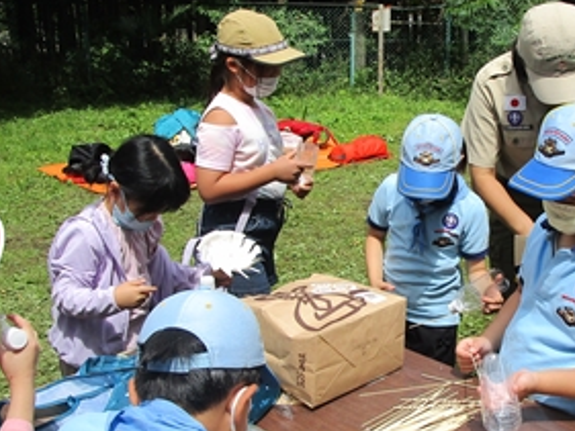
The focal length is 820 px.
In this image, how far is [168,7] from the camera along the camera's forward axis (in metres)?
18.3

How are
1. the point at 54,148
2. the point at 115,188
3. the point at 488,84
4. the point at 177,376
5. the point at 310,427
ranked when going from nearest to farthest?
1. the point at 177,376
2. the point at 310,427
3. the point at 115,188
4. the point at 488,84
5. the point at 54,148

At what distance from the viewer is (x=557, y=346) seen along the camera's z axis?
2.54 meters

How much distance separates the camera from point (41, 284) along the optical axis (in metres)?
6.84

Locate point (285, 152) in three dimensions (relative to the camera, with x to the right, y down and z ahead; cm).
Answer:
(0, -31, 405)

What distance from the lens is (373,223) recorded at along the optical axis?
3971mm

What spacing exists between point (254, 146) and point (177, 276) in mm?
740

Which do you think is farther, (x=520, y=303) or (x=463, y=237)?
(x=463, y=237)

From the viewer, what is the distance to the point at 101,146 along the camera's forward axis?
347cm

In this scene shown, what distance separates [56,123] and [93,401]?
38.8ft

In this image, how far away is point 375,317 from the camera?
2767mm

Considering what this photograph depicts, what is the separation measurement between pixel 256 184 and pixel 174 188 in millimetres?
689

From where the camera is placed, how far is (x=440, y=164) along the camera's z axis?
3537 mm

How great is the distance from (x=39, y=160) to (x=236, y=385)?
33.0 feet

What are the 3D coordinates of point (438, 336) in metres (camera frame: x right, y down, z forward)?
(0.72, 0.58, 3.83)

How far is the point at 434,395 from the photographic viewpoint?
272 cm

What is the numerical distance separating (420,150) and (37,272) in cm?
453

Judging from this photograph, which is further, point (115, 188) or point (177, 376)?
point (115, 188)

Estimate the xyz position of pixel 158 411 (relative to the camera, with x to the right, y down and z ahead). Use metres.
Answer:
(-0.28, 0.43, 1.86)

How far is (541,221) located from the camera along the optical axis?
9.17ft

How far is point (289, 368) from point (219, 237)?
2.67 feet

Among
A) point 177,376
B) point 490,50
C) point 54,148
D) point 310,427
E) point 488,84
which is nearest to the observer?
point 177,376

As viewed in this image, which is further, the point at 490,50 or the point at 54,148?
the point at 490,50
